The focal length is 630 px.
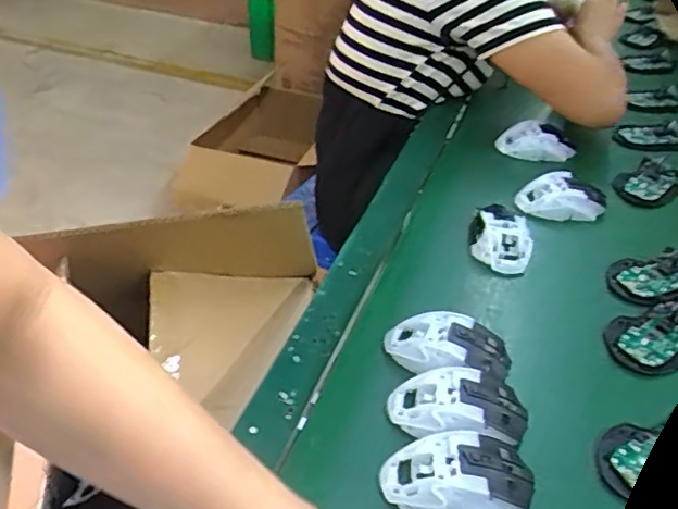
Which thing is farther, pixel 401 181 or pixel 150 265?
pixel 401 181

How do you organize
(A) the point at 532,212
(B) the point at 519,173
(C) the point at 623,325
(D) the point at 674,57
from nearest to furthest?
(C) the point at 623,325
(A) the point at 532,212
(B) the point at 519,173
(D) the point at 674,57

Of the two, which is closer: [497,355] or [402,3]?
[497,355]

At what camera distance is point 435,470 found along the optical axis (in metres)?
0.484

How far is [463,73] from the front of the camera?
97.1 cm

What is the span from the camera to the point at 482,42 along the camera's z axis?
90.7 centimetres

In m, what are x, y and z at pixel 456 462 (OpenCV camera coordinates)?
(0.090, 0.158, 0.483)

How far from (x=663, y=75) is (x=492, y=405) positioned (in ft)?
2.994

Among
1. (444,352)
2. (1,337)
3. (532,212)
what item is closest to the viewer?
(1,337)

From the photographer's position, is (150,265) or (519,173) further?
(519,173)

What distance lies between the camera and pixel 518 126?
2.945ft

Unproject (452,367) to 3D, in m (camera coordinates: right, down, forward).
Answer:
(0.100, 0.099, 0.558)

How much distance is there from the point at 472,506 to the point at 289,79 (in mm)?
1944

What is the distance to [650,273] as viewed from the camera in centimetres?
70.5

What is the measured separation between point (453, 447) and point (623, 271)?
34.1 cm

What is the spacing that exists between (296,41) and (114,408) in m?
2.018

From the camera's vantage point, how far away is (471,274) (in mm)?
702

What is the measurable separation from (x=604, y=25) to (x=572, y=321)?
59.3cm

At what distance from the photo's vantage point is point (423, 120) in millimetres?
1011

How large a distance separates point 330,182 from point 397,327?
56.8 centimetres

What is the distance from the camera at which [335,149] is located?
1113 mm

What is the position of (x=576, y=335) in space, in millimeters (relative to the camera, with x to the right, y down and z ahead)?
(238, 81, 636)

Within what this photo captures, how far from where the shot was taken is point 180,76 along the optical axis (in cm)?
280.3
